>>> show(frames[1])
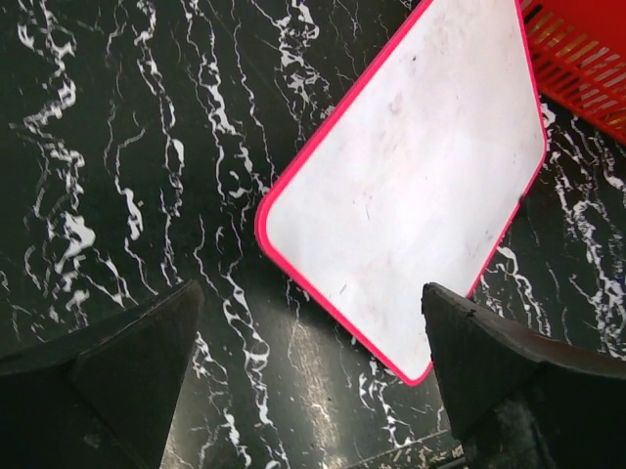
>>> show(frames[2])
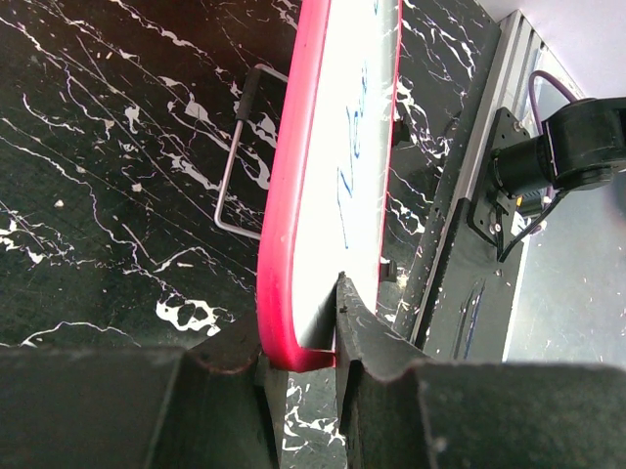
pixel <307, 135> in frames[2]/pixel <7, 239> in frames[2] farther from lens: Pixel <7, 239> in frames[2]
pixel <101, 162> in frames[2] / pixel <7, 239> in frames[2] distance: 74 millimeters
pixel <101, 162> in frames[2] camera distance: 263 millimeters
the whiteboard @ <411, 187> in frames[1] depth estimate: 317 millimeters
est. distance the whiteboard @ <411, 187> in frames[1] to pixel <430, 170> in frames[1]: 29 millimeters
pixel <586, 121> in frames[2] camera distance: 377 millimeters
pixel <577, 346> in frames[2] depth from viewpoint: 527 millimeters
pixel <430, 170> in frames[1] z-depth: 330 millimeters
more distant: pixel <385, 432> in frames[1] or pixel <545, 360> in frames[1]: Pixel <385, 432> in frames[1]
